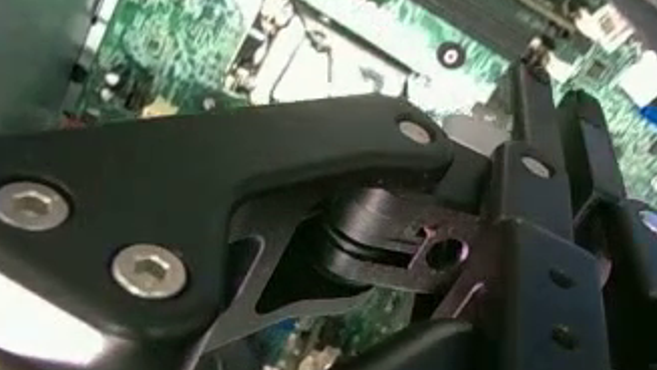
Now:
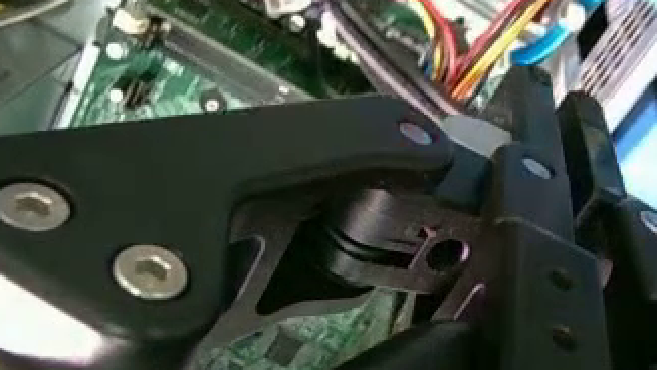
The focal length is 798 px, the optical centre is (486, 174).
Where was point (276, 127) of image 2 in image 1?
on the gripper
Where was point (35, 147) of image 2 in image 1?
on the gripper
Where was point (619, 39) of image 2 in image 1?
out of view
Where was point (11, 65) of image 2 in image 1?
out of view
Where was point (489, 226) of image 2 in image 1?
on the gripper
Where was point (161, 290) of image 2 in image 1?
on the gripper
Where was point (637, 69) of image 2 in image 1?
out of view
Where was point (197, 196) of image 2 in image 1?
on the gripper
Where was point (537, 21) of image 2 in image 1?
out of view
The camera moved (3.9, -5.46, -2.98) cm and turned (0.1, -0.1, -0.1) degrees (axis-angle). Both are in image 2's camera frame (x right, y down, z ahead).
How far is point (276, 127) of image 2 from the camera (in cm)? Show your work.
Same point in image 1: it moves with the camera, so can't triangulate
Depth ≈ 9.9 cm
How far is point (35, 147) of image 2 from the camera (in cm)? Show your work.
Same point in image 1: it moves with the camera, so can't triangulate
Depth ≈ 7.7 cm
